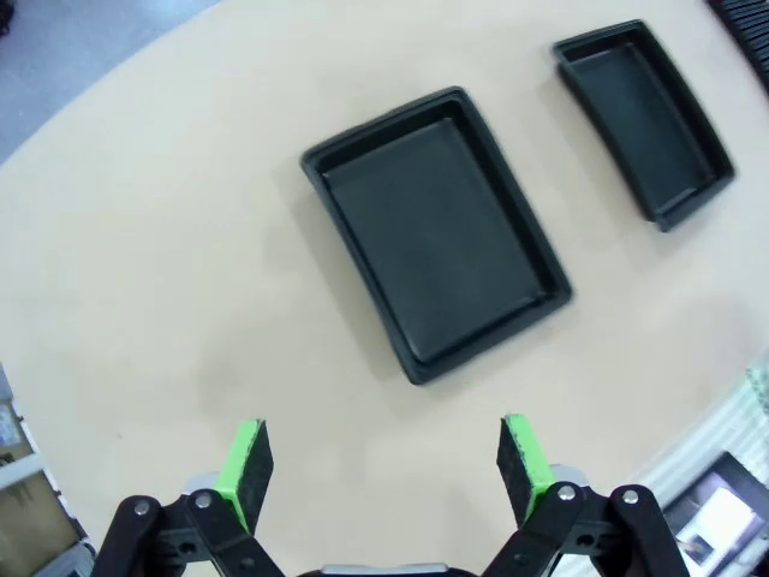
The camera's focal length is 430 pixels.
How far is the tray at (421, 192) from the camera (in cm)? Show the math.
Real span ≈ 18.6 cm
Opposite edges: (381, 117), (495, 343)
Span in pixels = sqrt((495 - 381)^2 + (343 - 117)^2) = 253 px
Distance = focal length * real span / span in pixels = 430 * 18.6 / 253 = 31.6 cm
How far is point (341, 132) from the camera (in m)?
0.300
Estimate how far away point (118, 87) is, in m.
0.326
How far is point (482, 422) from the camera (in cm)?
32.9
